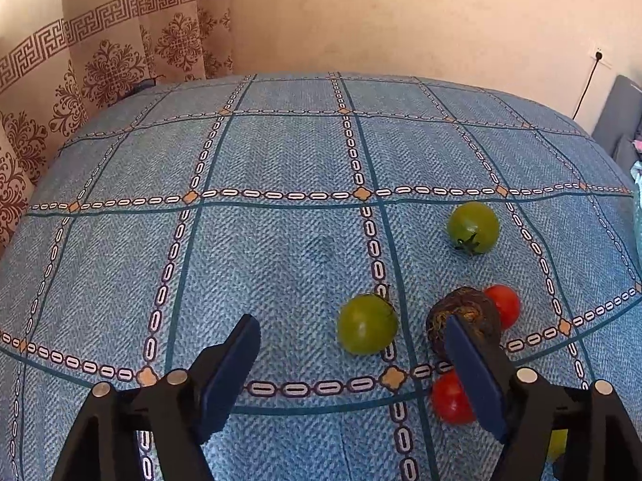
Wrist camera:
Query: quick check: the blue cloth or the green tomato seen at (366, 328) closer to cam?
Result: The green tomato.
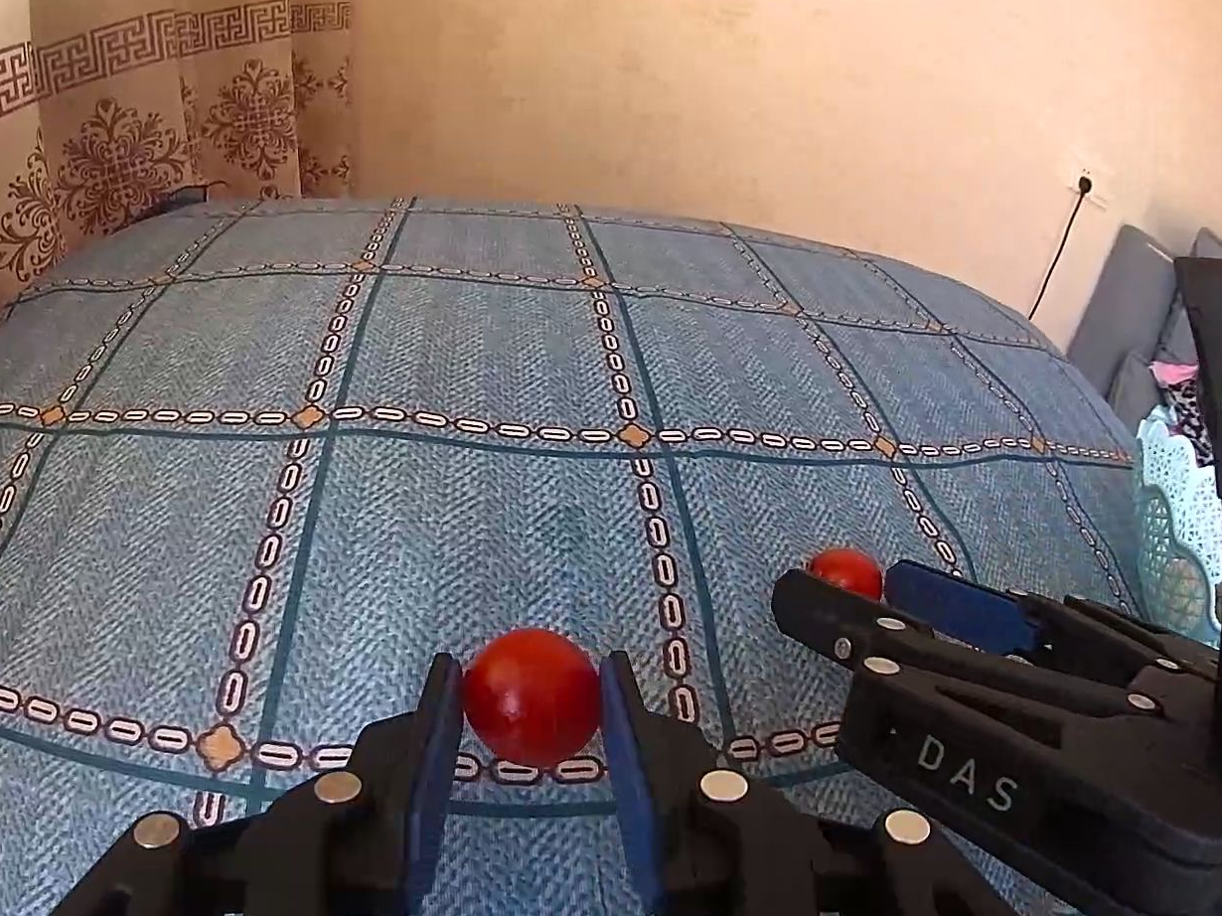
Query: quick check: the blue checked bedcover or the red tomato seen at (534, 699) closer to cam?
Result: The red tomato.
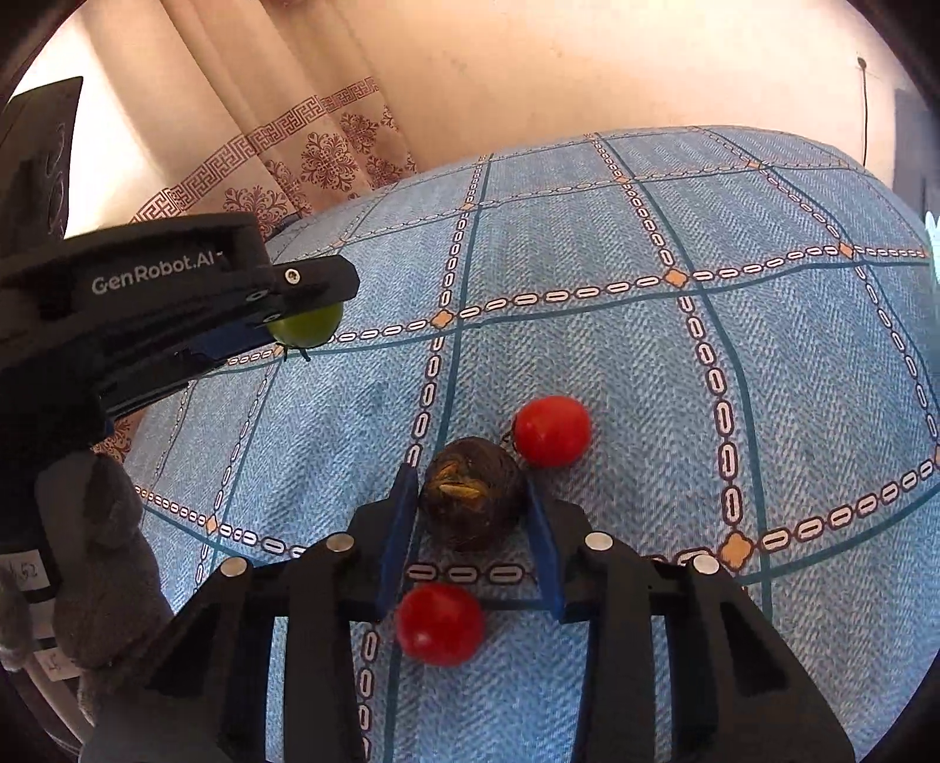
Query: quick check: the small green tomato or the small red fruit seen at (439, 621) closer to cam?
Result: The small red fruit.
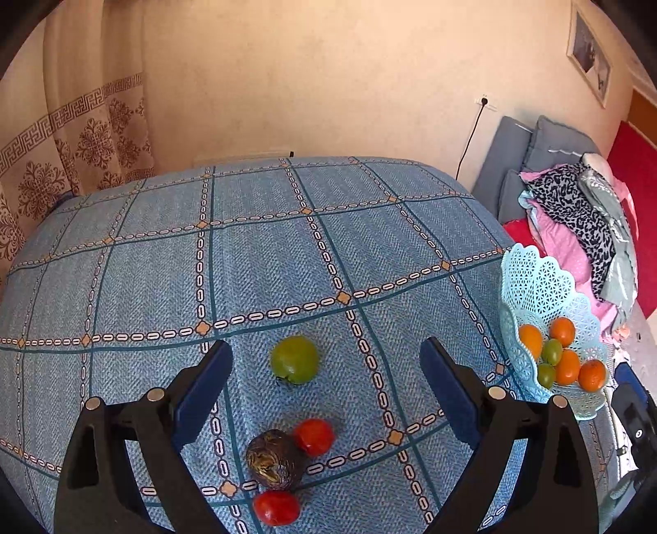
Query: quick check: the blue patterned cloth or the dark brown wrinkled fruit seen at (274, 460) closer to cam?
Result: The dark brown wrinkled fruit.
